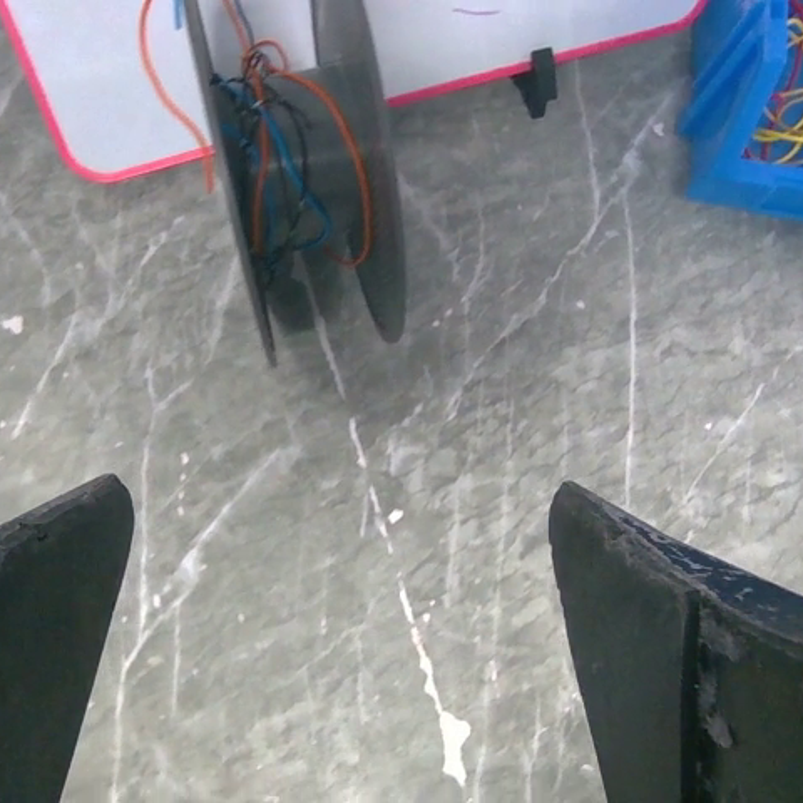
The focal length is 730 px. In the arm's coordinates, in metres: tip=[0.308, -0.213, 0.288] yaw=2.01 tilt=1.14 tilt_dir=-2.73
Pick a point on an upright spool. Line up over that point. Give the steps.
Upright spool: at (372, 218)
Where the gripper would land: (330, 555)
Gap right in the image ≈ 0.016 m
Gap up in the image ≈ 0.148 m
Image right, in the arm's axes = (cos(yaw), sin(yaw)) = (cos(2.01), sin(2.01)) = (-0.425, 0.905)
Image up, in the arm's axes = (-sin(yaw), cos(yaw)) = (-0.905, -0.425)
Move = gap right · image right + gap up · image up = 0.016 · (-0.425, 0.905) + 0.148 · (-0.905, -0.425) = (-0.141, -0.048) m
New position = tip + move = (0.308, -0.213) + (-0.141, -0.048) = (0.167, -0.261) m
Length of the move = √((-0.141)² + (-0.048)²) = 0.149 m
Lined up before moving (within 0.02 m)? 0.149 ≥ 0.02, so no
